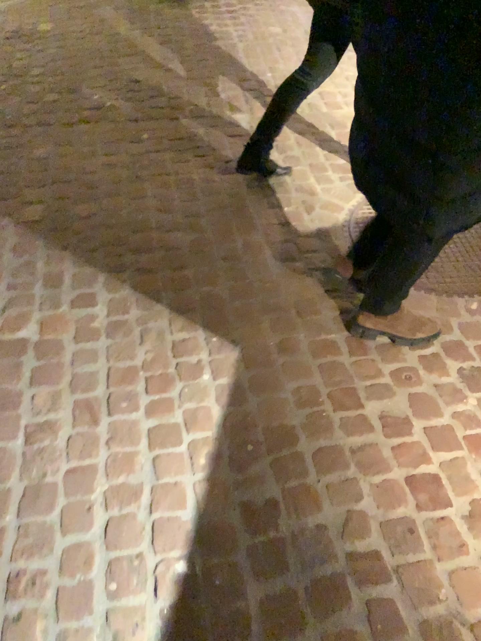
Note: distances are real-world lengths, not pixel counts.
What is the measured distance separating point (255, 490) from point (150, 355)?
21.8 inches

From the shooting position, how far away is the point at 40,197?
2.28 m

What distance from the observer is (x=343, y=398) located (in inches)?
62.8

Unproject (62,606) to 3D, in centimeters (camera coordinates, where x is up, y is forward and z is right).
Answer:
(-65, 119, -39)

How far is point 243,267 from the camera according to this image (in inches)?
78.9

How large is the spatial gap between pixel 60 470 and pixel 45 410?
21 centimetres

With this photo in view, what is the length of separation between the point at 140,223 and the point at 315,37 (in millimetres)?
981

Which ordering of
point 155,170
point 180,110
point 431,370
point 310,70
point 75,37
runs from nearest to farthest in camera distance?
point 431,370 → point 310,70 → point 155,170 → point 180,110 → point 75,37

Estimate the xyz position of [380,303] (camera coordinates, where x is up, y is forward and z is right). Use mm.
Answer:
(33, 1639, 433)

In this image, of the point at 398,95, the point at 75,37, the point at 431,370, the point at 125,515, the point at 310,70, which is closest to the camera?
the point at 398,95

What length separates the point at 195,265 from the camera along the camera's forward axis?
6.57 ft

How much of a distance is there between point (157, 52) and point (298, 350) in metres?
2.42

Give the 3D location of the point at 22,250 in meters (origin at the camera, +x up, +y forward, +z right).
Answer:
(0.24, 2.04, -0.83)

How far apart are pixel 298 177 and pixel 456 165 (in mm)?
1379

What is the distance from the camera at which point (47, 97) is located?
2900 mm

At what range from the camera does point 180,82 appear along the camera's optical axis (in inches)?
120

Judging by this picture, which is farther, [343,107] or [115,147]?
[343,107]

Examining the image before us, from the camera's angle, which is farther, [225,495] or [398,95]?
[225,495]

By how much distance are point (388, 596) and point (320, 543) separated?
183mm

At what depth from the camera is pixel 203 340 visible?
5.73 ft

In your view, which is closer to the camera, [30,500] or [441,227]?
[441,227]

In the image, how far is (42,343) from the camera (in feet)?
5.65

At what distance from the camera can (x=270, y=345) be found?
5.69 ft
